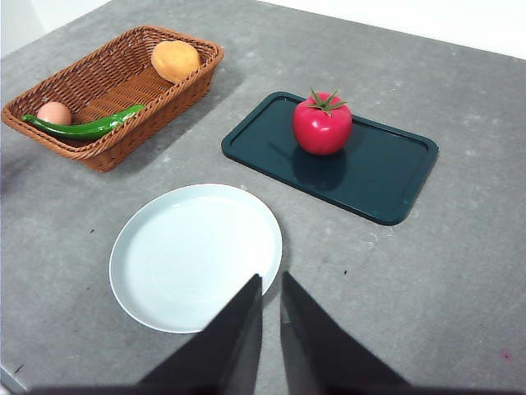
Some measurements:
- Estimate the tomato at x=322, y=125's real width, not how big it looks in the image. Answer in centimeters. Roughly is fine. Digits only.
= 8
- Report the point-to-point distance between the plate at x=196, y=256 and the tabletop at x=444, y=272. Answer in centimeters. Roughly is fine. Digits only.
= 27
